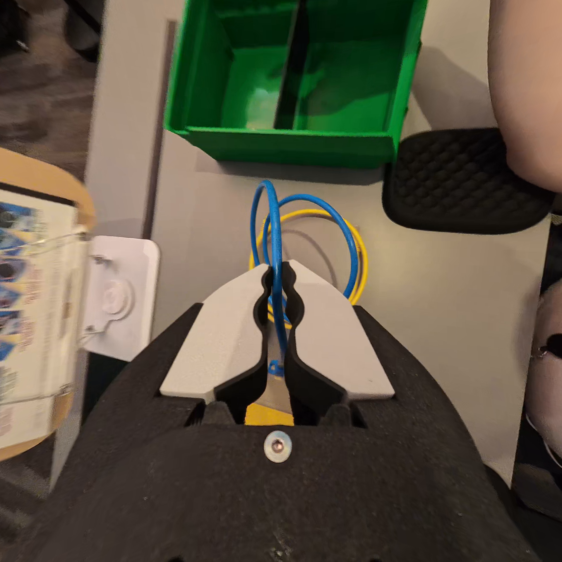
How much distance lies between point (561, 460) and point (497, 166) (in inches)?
18.91

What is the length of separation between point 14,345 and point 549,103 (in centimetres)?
58.1

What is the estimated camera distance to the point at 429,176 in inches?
11.83

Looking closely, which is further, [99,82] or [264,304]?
[99,82]

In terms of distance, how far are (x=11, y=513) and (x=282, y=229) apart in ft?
9.020

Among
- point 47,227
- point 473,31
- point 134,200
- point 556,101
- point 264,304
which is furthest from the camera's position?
point 134,200

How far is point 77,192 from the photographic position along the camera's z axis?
0.293 metres

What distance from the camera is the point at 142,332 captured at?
16.82 inches

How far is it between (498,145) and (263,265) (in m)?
0.348

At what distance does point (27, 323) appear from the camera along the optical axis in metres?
0.266

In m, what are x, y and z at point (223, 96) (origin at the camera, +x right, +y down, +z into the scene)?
(-0.095, -0.306, 0.391)

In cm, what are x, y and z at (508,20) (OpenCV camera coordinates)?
(19.3, -22.1, 20.0)

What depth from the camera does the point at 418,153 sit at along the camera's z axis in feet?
0.996

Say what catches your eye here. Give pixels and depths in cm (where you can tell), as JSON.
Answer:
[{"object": "grey bench", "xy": [426, 304], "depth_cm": 31.5}, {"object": "thin blue ethernet cord", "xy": [275, 231]}]

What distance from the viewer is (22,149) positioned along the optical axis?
5.191 feet

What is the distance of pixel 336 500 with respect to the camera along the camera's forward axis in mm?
42

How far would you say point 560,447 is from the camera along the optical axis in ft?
1.065

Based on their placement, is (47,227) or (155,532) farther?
(47,227)
